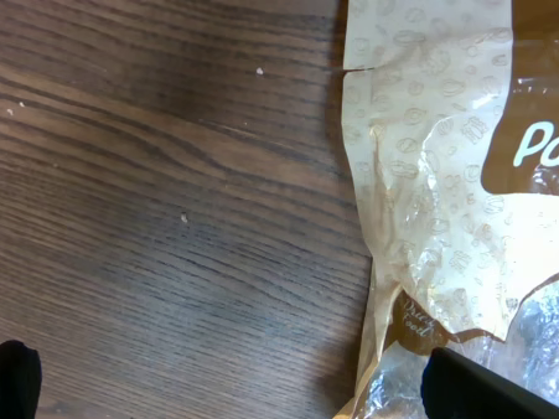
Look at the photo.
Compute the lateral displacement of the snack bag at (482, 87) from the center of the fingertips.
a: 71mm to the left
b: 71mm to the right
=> b
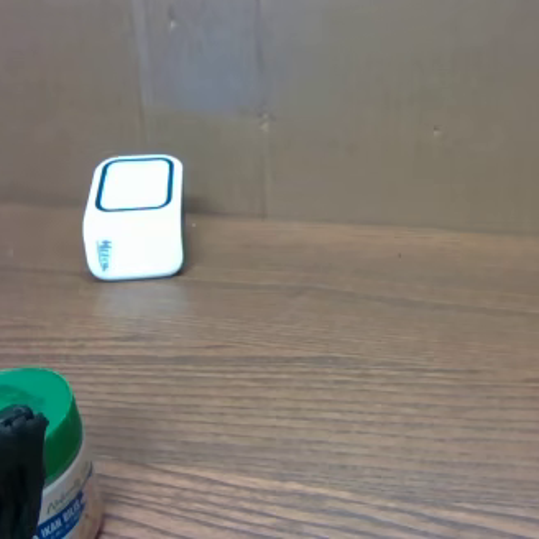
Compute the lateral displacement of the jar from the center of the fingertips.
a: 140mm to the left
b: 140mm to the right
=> a
